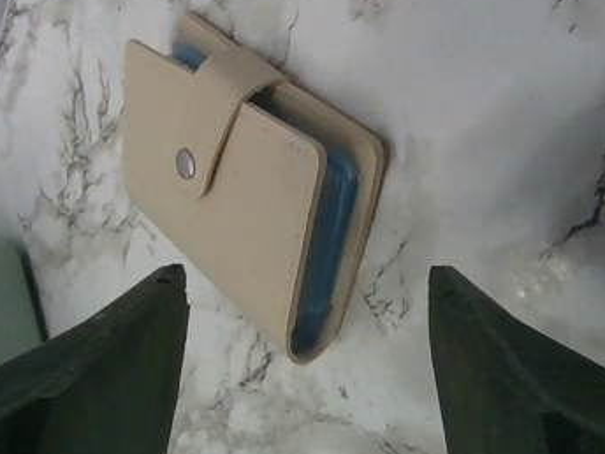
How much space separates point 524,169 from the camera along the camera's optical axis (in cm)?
15.4

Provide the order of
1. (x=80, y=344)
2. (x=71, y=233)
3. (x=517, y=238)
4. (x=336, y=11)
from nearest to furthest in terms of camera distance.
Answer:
1. (x=80, y=344)
2. (x=517, y=238)
3. (x=336, y=11)
4. (x=71, y=233)

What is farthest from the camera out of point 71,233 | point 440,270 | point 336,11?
point 71,233

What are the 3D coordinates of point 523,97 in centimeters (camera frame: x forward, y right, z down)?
(15.0, 4.9, -2.9)

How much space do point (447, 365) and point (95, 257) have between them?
26.6cm

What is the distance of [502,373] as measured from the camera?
86mm

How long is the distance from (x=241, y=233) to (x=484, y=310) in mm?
114

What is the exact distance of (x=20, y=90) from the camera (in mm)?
383

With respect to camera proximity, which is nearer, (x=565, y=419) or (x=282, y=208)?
(x=565, y=419)

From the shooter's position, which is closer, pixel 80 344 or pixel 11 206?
pixel 80 344

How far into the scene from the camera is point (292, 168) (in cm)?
18.7

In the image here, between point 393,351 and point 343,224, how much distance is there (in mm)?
41

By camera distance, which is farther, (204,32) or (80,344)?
(204,32)

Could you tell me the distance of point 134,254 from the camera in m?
0.320

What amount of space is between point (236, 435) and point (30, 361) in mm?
202

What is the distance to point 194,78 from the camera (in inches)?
8.38

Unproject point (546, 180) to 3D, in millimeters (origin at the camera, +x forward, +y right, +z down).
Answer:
(151, 54, -10)

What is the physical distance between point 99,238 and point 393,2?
222mm

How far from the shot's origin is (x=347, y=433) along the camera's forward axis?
9.01 inches

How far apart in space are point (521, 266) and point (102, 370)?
0.103 m

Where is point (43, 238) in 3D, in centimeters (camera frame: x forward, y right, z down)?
(40.8, -15.0, 0.6)

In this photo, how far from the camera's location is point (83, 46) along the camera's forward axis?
0.311m

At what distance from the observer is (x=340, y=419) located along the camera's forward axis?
0.756 ft
